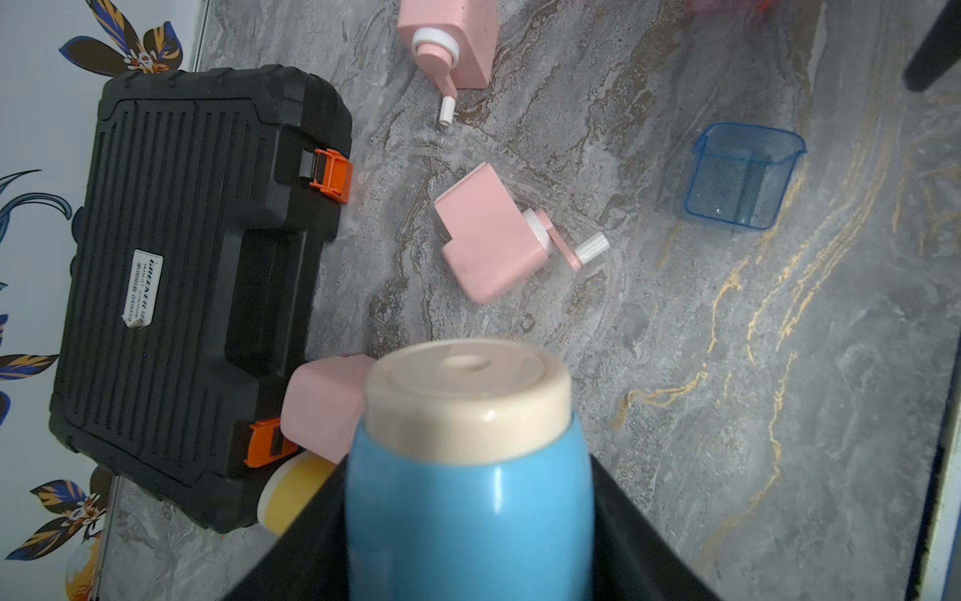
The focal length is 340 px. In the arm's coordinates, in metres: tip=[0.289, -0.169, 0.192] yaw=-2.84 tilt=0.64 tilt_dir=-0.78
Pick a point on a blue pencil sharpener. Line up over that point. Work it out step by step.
Blue pencil sharpener: at (468, 495)
Spot straight below the gripper: (474, 474)
Gap right in the image ≈ 0.011 m
Gap up in the image ≈ 0.013 m, ignoring height (the point only appears below the landing spot because of the viewpoint)
Image right, in the arm's axes = (cos(yaw), sin(yaw)) = (cos(-2.84), sin(-2.84)) = (-0.955, -0.297)
Image up, in the arm's axes = (-sin(yaw), cos(yaw)) = (0.297, -0.955)
Move = gap right × image right + gap up × image up = 0.011 × (-0.955, -0.297) + 0.013 × (0.297, -0.955) = (-0.007, -0.016) m
New position = tip + move = (0.289, -0.169) + (-0.007, -0.016) = (0.282, -0.185) m
Length of the move = √((-0.007)² + (-0.016)²) = 0.017 m
Lined up to begin with (within 0.02 m)? 0.017 < 0.02, so yes
